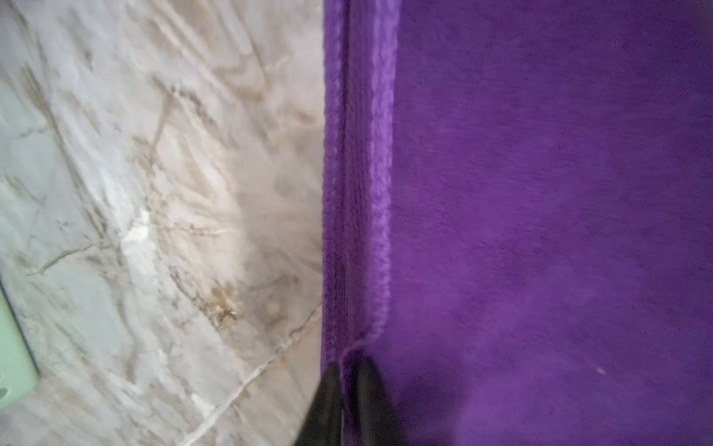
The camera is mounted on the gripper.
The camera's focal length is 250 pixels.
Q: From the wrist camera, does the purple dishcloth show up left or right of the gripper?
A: right
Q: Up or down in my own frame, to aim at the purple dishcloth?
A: up
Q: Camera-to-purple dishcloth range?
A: 7.8 cm
